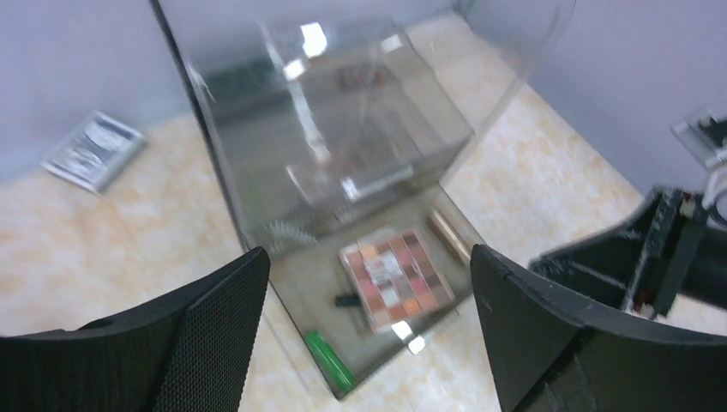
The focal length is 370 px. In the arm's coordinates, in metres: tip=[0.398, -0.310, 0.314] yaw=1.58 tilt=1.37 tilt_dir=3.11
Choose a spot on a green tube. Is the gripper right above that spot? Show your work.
Green tube: pixel (339, 373)
Where the gripper would land: (323, 349)
Offset right in the image ≈ 0.018 m
Offset up in the image ≈ -0.022 m
Image right, in the arm's axes = (cos(yaw), sin(yaw)) = (cos(1.58), sin(1.58)) = (-0.009, 1.000)
Image up, in the arm's axes = (-sin(yaw), cos(yaw)) = (-1.000, -0.009)
Move = offset right × image right + offset up × image up = 0.018 × (-0.009, 1.000) + (-0.022) × (-1.000, -0.009) = (0.022, 0.018) m
New position = tip + move = (0.398, -0.310) + (0.022, 0.018) = (0.420, -0.292) m
Distance to move = √(0.022² + 0.018²) = 0.028 m
Lined up (within 0.02 m)? 0.028 ≥ 0.02, so no
